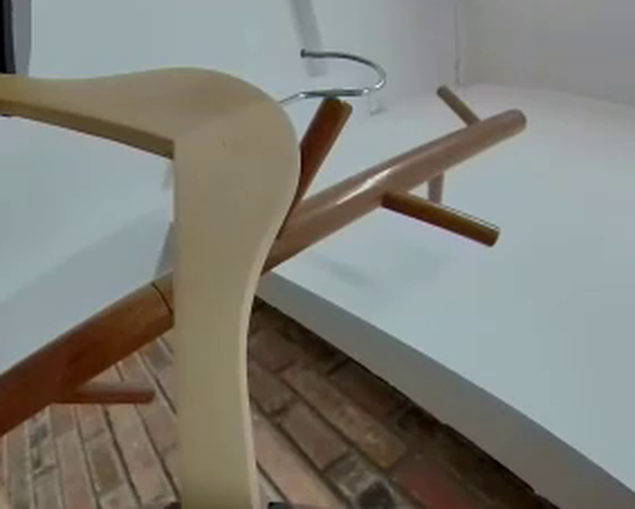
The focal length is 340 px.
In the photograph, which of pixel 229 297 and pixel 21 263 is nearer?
pixel 229 297

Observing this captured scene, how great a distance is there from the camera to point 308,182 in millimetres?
198

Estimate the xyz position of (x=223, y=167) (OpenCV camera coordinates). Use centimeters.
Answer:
(-3.2, -3.2, 11.8)

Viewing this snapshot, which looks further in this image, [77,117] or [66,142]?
[66,142]

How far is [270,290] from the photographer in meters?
0.568

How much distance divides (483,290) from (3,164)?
3.152 feet

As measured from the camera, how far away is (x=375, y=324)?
38.0cm

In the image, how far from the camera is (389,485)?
0.341m

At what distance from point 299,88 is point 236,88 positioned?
1.060m

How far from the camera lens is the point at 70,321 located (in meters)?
0.679

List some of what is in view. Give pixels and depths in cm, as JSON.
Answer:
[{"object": "coat rack", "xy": [115, 337], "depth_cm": 15.8}]

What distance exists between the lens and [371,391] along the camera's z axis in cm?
46.4

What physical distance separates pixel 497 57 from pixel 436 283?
158.0 centimetres

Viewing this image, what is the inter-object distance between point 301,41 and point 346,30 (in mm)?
179

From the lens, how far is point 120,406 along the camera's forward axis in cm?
48.7

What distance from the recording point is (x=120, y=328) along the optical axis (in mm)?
160

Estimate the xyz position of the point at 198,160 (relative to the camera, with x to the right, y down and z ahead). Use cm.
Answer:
(-4.1, -3.5, 11.8)
